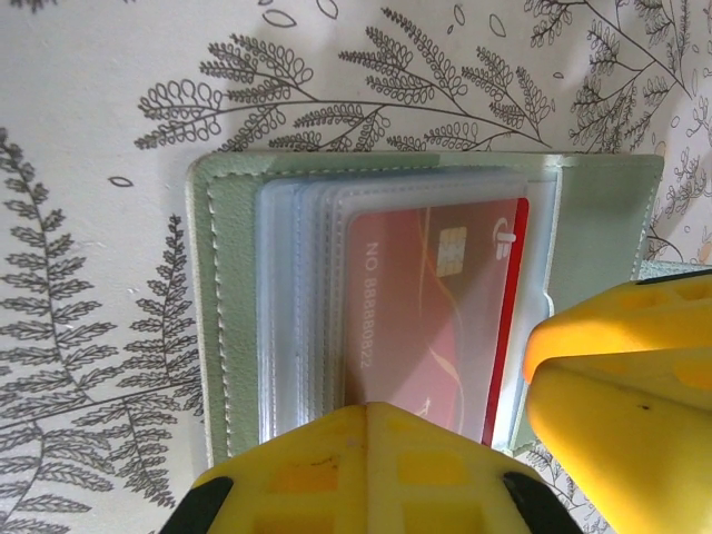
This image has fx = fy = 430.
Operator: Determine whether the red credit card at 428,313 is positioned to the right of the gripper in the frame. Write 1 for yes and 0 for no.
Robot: 1
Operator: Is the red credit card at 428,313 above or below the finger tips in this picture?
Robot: Above
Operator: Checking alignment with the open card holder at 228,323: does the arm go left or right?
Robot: Left
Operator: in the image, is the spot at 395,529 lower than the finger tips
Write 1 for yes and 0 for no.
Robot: 1
